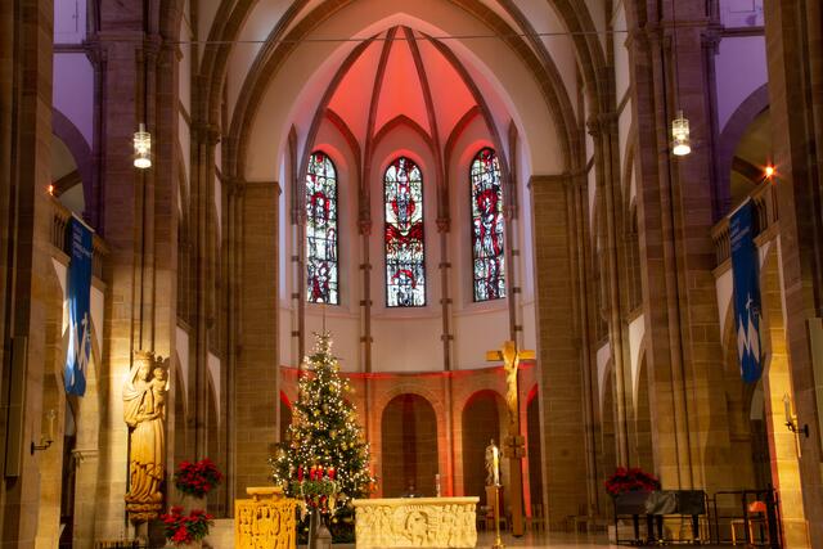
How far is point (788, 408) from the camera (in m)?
14.852
